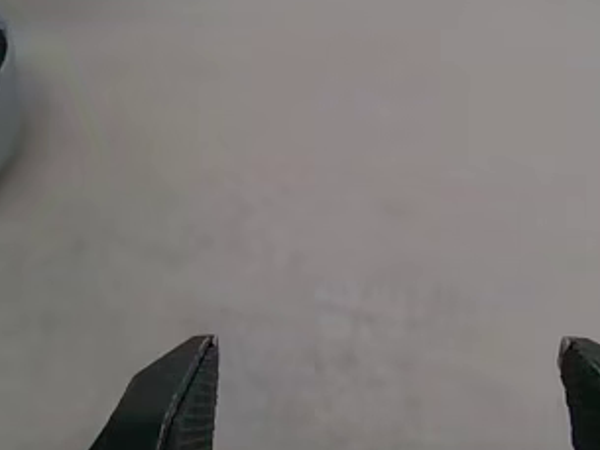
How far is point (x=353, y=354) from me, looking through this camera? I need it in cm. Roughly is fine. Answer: 18
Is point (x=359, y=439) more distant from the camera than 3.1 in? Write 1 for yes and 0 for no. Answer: 1
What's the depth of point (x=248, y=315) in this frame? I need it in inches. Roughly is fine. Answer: 7
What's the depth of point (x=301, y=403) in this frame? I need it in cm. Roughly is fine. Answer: 16
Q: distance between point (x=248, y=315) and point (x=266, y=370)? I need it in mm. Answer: 16
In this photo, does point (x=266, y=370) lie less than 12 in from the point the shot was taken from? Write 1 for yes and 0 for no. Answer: 1
